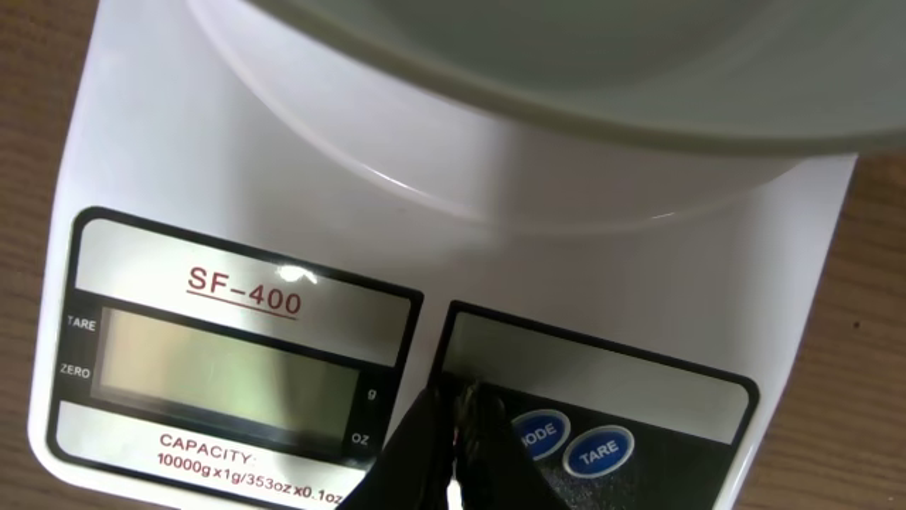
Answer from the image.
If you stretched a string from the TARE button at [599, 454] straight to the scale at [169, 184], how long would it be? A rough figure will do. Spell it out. Ten centimetres.
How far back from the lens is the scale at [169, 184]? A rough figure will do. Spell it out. Nine centimetres.
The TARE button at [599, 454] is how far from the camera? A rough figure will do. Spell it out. Ten centimetres.
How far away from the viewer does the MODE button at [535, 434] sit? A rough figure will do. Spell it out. Ten centimetres.
